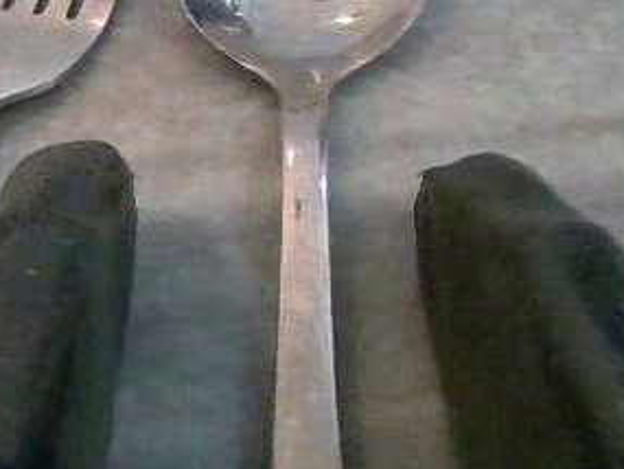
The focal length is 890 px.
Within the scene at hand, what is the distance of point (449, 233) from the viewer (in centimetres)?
9.7

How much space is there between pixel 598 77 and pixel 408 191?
0.03 meters

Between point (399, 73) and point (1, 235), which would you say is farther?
point (399, 73)

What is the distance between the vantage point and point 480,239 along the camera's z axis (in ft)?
0.29

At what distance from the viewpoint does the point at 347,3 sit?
12.7cm

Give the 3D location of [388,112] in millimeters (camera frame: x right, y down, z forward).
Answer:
(9, -15, 112)

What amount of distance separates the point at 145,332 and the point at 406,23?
5.9cm

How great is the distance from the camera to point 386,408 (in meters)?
0.09

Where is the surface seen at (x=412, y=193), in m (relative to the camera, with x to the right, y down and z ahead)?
(0.011, -0.005, 0.105)

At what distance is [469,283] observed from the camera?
0.09 meters

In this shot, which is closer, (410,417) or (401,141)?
(410,417)

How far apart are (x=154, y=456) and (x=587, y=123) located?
0.210 feet

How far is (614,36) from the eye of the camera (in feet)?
0.39

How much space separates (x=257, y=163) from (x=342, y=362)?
0.03 metres

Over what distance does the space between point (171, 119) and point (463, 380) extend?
0.154 feet

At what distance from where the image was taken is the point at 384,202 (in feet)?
0.34

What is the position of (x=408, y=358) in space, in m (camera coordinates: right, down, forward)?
(0.009, 0.012, 0.093)

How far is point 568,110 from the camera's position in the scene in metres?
0.11

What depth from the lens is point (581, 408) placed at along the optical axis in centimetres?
6.8
